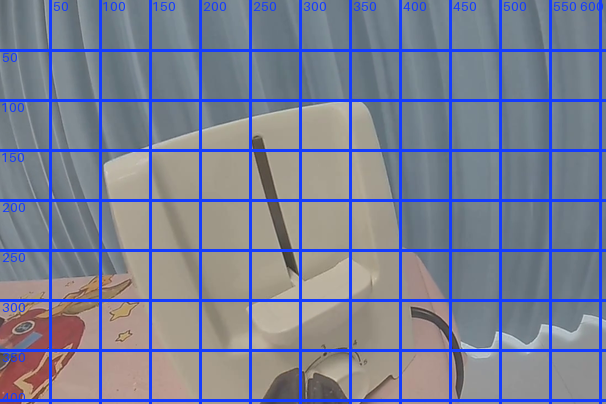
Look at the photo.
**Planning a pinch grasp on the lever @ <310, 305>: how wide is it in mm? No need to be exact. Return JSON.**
{"value_mm": 22}

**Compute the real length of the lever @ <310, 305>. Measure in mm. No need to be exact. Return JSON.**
{"value_mm": 48}

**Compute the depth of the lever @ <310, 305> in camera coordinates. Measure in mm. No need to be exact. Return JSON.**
{"value_mm": 106}

